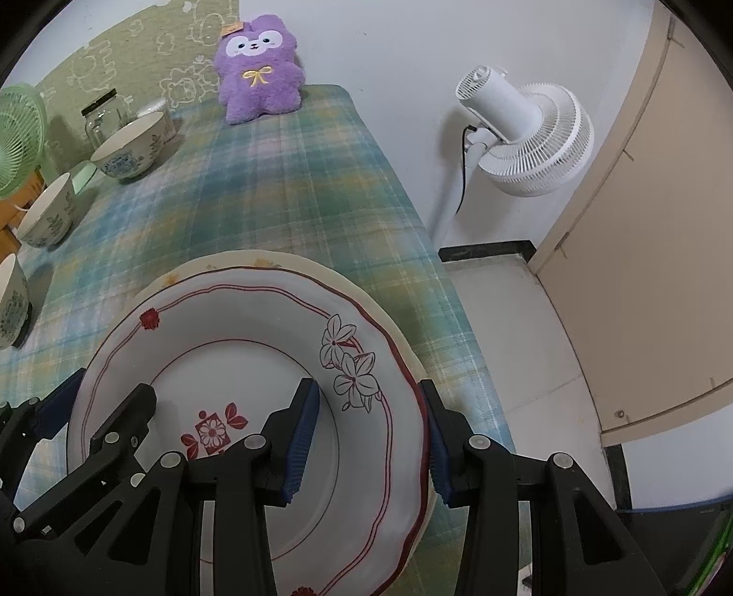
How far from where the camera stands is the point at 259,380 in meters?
0.127

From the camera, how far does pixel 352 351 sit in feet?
0.371

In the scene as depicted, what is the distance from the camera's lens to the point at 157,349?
12.6cm

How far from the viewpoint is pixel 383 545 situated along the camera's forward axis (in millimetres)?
69

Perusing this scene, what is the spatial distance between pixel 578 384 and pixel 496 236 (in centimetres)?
70.2

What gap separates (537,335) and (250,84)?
1192 mm

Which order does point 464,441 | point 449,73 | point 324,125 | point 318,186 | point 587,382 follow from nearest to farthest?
point 464,441 < point 318,186 < point 324,125 < point 449,73 < point 587,382

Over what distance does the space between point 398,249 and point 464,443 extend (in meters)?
0.170

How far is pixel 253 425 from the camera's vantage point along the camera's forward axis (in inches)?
4.55

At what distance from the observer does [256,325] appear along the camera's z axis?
0.444 ft

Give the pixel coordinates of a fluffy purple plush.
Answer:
[258, 69]

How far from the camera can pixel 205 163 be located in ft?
0.952

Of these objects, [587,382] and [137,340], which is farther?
[587,382]

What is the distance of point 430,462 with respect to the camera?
0.274 feet

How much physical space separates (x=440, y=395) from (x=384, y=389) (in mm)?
81

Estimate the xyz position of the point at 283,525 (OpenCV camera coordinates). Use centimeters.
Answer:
(-3.7, 10.0, 9.4)

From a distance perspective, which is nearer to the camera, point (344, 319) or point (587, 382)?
point (344, 319)

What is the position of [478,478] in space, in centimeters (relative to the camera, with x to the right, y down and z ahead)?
(3.1, 5.0, 6.5)
